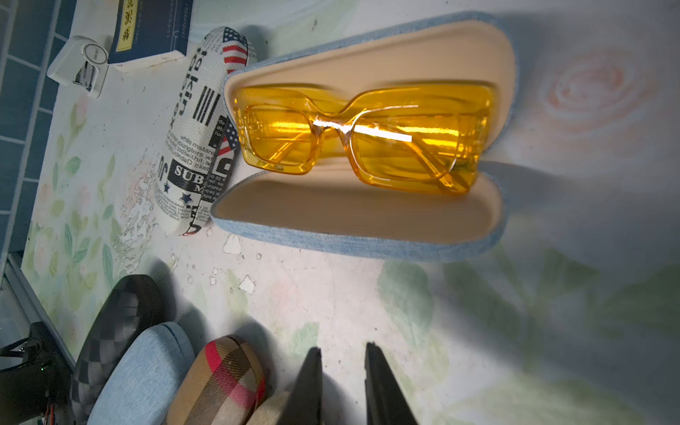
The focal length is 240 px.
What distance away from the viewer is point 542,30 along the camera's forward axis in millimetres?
123

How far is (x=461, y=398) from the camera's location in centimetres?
12.8

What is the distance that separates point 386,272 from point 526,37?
0.461 feet

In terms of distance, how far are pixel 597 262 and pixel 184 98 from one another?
0.273 m

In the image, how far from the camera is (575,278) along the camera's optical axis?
0.111m

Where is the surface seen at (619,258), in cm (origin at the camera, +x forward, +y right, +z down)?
(10.5, 12.3, 1.6)

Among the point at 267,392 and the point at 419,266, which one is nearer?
the point at 419,266

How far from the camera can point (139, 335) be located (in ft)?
0.694

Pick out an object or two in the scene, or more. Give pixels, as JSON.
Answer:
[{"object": "yellow glasses", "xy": [364, 143]}]

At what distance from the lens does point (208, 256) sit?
22.0cm

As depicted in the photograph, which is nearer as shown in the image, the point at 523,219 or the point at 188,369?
the point at 523,219

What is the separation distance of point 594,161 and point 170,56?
36.4 cm

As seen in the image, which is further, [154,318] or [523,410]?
[154,318]

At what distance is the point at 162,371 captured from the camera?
191mm

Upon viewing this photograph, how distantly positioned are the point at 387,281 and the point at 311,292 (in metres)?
0.056

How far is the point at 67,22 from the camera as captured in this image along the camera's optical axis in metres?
0.418

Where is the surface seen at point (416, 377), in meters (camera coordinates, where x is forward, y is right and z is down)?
(0.138, 0.043, 0.085)

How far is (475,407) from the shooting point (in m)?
0.125
